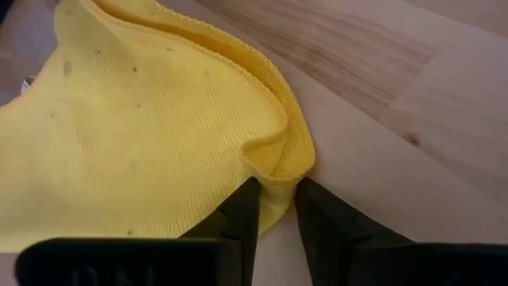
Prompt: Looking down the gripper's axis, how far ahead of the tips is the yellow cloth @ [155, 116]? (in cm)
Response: 4.6

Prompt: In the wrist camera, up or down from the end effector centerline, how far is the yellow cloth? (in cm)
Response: up by 2.1

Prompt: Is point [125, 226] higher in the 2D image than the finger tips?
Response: no

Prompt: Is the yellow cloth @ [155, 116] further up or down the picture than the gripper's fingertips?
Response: up

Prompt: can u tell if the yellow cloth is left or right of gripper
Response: left

